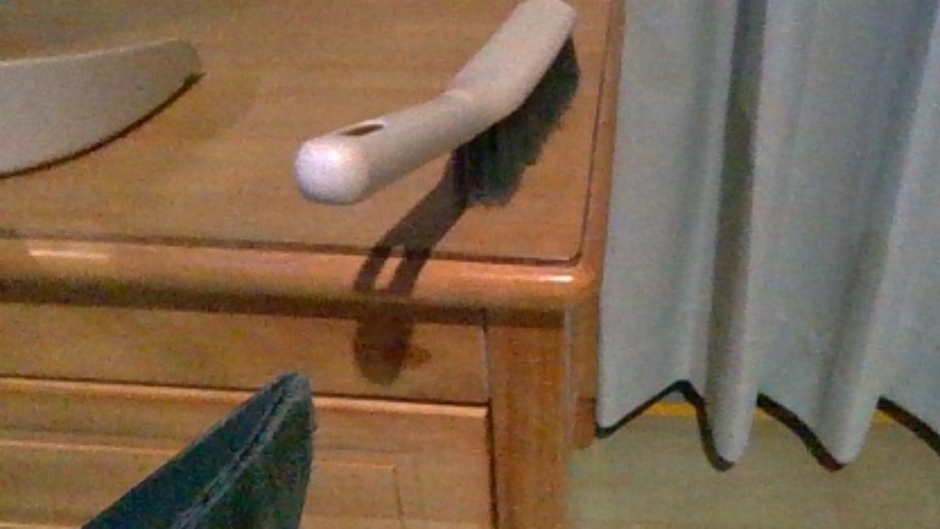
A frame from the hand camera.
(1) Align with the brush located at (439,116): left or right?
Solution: left
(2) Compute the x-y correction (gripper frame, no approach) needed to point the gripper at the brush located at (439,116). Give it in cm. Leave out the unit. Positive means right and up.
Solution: (-7.4, -8.2)
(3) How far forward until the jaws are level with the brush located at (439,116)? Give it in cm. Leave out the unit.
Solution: 25.8
